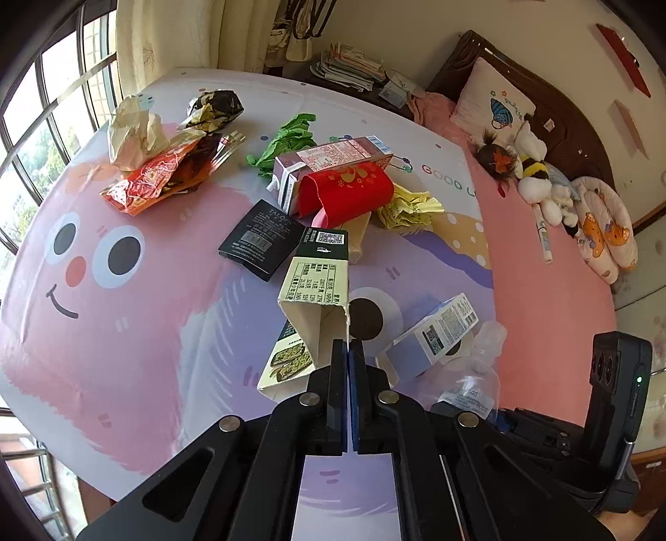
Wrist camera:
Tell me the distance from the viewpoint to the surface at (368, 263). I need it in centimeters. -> 24.4
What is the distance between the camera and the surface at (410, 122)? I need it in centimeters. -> 39.7
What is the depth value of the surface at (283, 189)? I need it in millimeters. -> 207
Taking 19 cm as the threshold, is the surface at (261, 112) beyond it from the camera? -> Yep
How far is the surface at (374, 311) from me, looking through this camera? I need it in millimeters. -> 228
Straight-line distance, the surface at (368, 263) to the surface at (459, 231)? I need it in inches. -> 6.2
